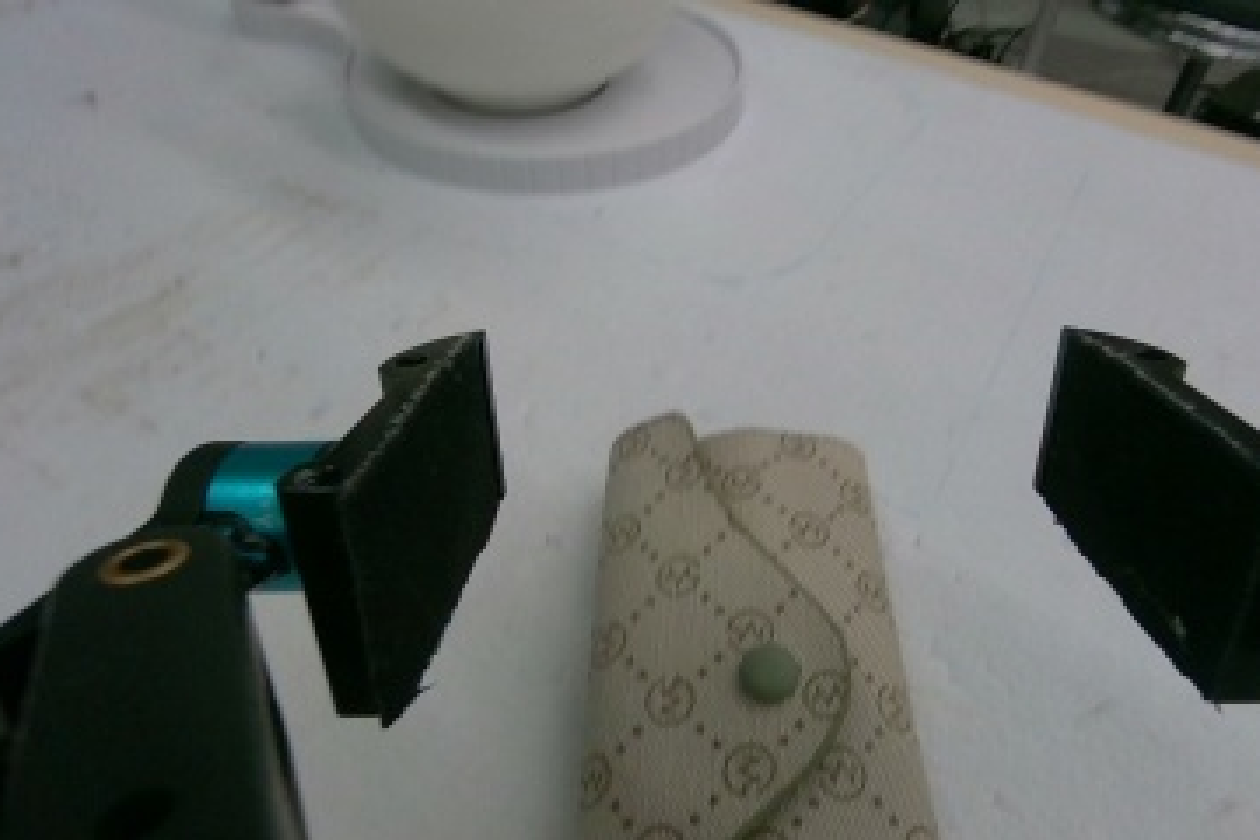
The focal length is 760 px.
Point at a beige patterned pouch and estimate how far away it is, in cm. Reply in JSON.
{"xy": [750, 740], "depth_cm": 12.2}
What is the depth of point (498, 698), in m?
0.153
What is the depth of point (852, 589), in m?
0.149
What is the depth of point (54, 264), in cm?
23.9
